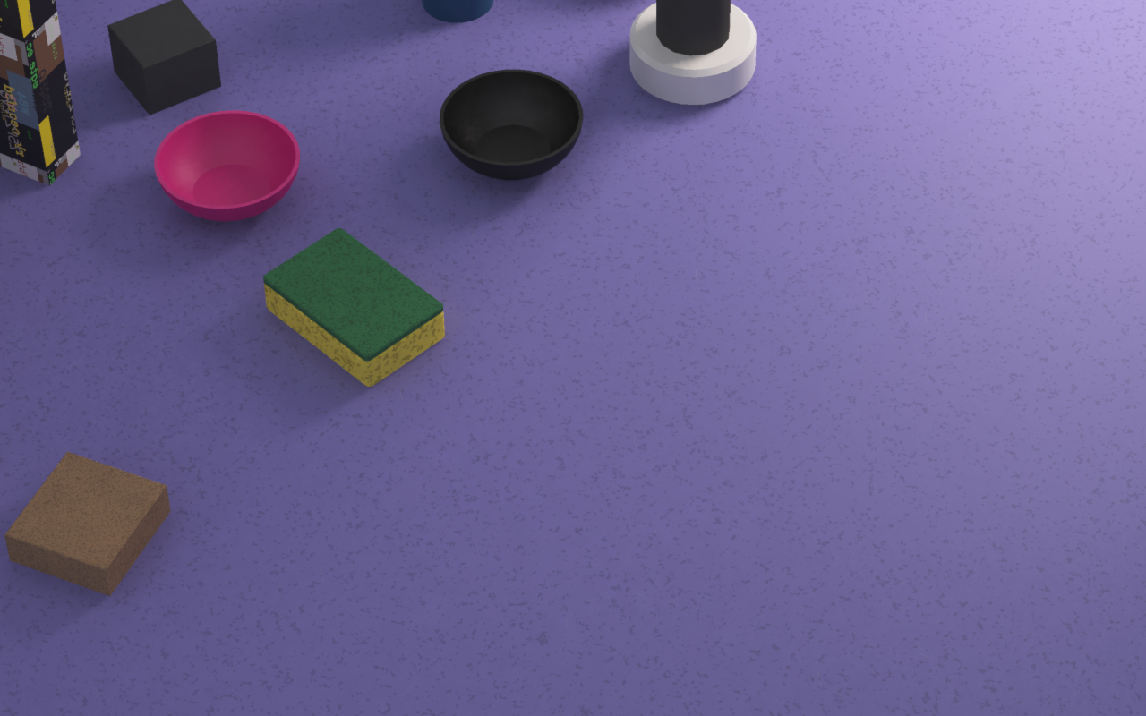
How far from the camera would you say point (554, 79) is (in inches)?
94.50

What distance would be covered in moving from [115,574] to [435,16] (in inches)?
23.53

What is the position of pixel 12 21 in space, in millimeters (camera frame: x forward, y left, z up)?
(2273, 390, 234)

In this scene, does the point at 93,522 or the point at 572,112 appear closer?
the point at 93,522

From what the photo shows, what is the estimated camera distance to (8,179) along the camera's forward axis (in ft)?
7.830

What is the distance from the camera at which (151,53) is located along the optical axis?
2.411m

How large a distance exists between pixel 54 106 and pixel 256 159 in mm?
152

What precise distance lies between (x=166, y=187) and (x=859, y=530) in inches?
22.20

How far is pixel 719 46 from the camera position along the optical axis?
2.423 m

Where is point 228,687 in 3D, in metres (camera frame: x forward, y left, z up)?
(2.056, 0.217, -0.208)

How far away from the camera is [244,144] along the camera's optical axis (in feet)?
7.841

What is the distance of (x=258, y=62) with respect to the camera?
8.118ft

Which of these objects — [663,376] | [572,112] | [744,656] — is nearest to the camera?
[744,656]

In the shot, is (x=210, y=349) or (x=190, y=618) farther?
(x=210, y=349)

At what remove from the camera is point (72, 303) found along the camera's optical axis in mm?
2296

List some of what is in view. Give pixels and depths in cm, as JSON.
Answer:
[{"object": "box", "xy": [88, 523], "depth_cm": 211.7}]

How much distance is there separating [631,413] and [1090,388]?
314 millimetres

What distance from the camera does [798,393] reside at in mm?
2227
